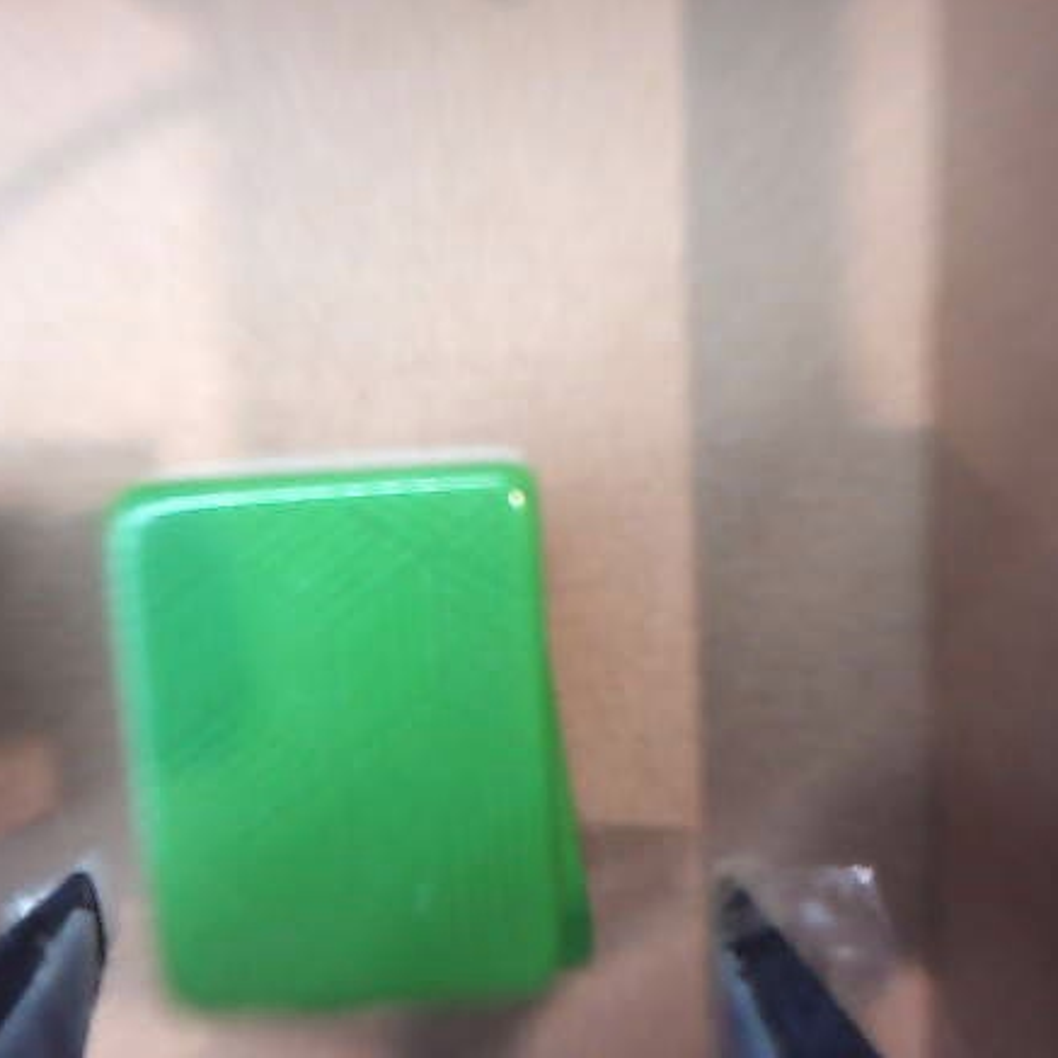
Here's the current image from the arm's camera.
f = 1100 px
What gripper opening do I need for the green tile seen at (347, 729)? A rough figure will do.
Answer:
0.03 meters or so.
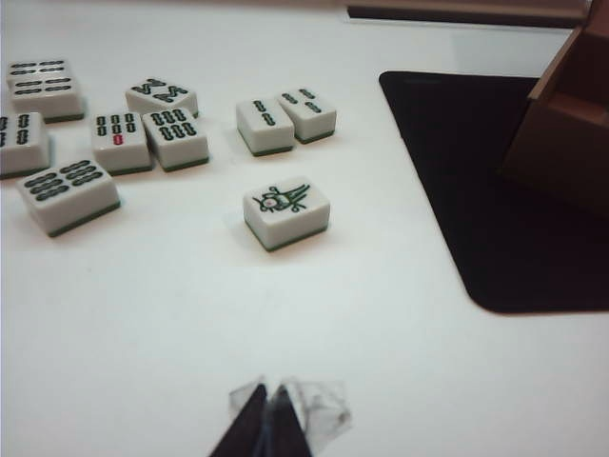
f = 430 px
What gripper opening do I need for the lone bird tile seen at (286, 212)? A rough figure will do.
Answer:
0.05 meters or so.
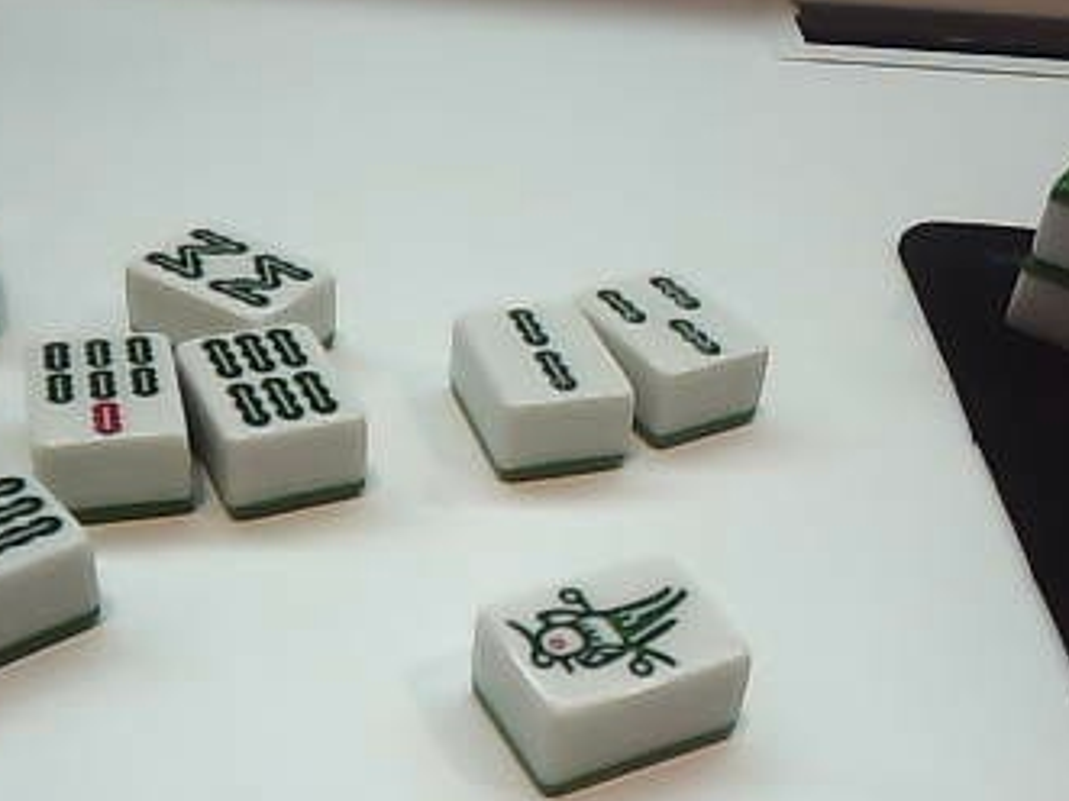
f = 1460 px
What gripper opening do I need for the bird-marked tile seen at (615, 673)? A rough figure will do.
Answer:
0.05 meters or so.
